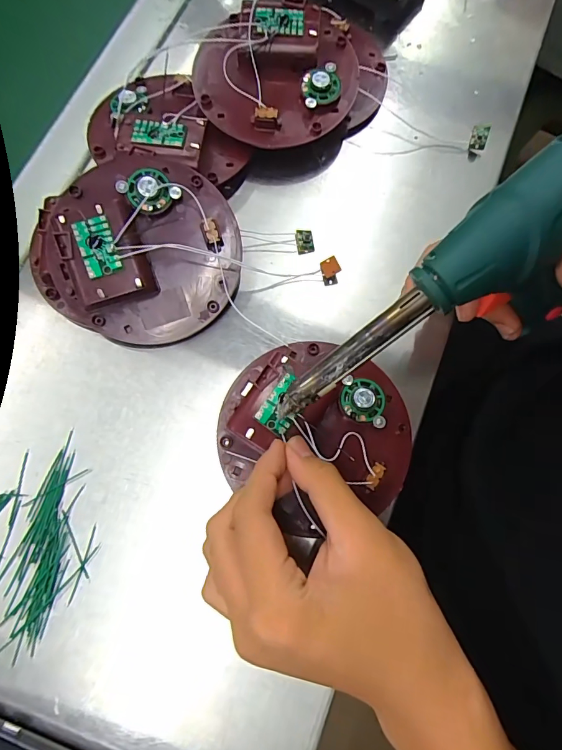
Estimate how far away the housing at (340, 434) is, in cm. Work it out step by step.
Edge pixels: (314, 341), (314, 537)
Real span ≈ 12.2 cm
Span in the image = 537 − 341 = 196 px
Focal length ≈ 410 px
Depth = focal length × real span ÷ span in the image = 410 × 12.2 ÷ 196 = 25.5 cm
